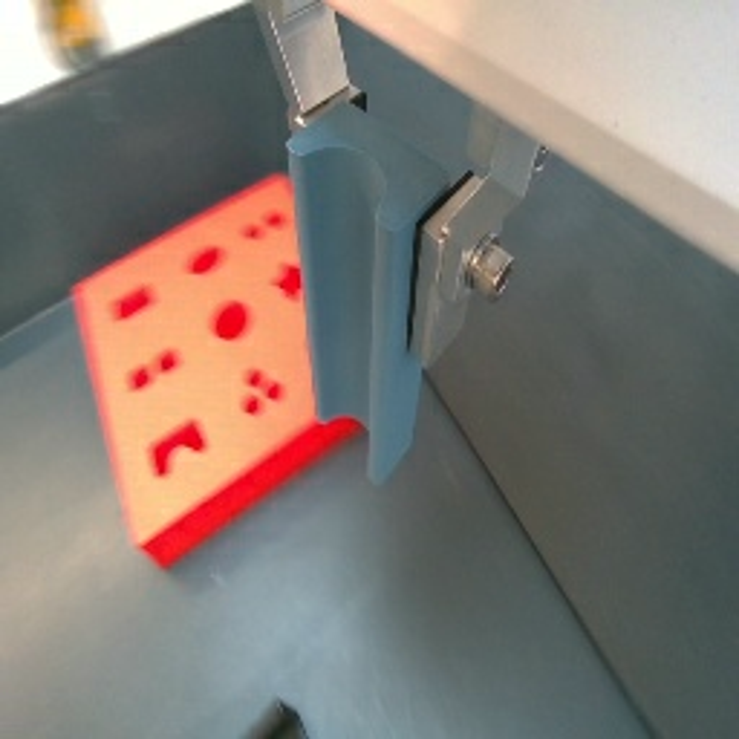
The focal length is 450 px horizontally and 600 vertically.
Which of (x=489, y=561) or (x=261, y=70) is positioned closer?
(x=489, y=561)

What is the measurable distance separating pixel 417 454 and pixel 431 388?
55 mm

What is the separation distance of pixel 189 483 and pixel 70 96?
0.304 metres

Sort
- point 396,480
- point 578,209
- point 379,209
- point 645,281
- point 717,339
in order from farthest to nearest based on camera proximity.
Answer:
point 396,480 → point 578,209 → point 645,281 → point 717,339 → point 379,209

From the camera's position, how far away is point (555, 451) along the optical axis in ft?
1.162

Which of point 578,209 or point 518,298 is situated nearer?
point 578,209

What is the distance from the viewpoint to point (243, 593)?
1.195 ft

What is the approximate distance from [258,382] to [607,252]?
0.941 ft

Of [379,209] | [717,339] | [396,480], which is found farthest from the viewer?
[396,480]

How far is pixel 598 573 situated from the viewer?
1.091ft

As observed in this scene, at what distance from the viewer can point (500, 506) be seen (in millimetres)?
387

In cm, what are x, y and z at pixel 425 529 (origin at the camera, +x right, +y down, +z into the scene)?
(5.5, 10.2, 38.2)

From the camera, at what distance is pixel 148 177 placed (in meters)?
0.493

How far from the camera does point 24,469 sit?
1.369 ft

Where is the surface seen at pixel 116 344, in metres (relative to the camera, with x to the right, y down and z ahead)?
(-0.225, -0.017, 0.412)

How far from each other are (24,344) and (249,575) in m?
0.325

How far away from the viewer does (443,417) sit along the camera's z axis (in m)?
0.425

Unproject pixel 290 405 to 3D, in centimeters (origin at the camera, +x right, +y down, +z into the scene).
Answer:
(-5.9, 2.3, 37.8)

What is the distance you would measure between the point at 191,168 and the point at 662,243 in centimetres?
46.4

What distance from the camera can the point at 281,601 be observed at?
36.0cm

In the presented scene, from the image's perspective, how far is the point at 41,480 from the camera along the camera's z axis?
41.1cm

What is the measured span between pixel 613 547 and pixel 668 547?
0.112 feet

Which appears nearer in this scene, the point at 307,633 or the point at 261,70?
the point at 307,633
